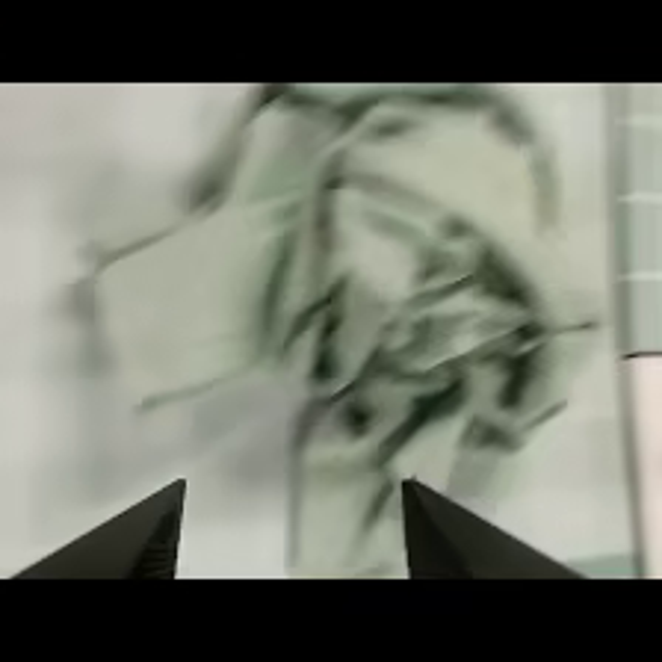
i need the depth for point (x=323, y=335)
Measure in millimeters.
About 392 mm from the camera.
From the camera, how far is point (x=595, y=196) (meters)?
Depth: 0.449 m.
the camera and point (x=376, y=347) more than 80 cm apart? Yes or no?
No.
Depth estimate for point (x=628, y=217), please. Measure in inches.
The depth is 17.6 in.
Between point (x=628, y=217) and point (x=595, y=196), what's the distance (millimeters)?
It's about 25 mm.
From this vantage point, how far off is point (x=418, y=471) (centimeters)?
39.1 cm from the camera.
